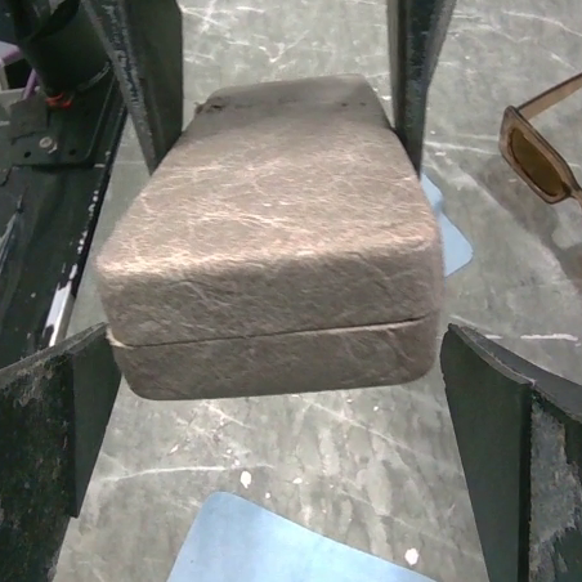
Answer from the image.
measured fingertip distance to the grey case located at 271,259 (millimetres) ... 56
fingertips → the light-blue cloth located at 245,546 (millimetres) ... 191
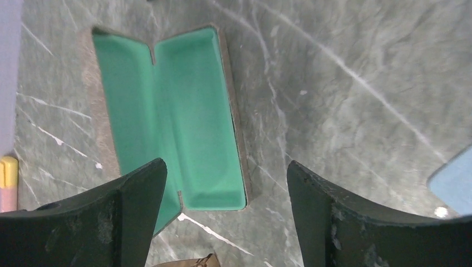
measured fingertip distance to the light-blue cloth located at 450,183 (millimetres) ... 159
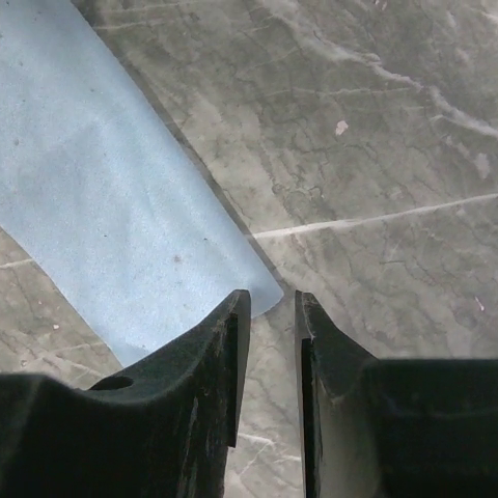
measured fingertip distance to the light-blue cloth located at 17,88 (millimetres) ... 110
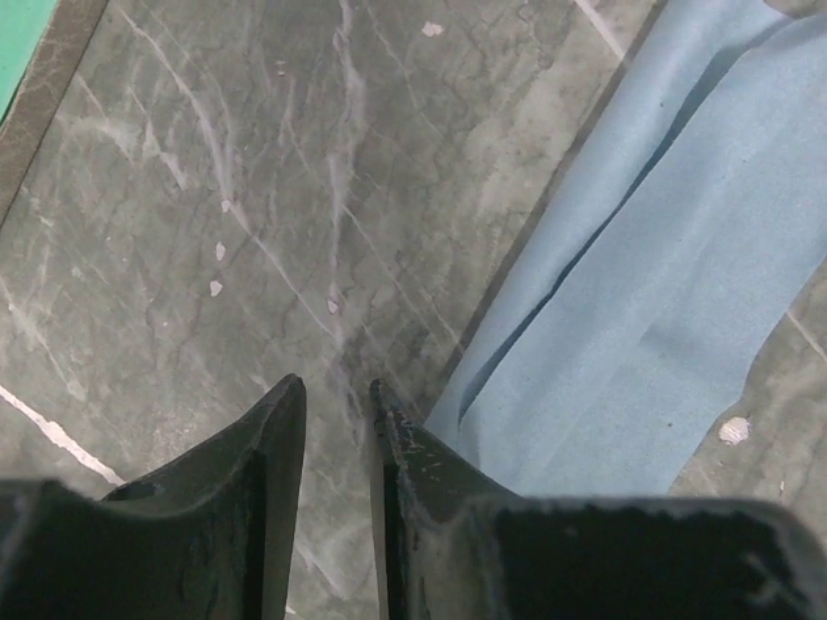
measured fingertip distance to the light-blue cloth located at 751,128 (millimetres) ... 122
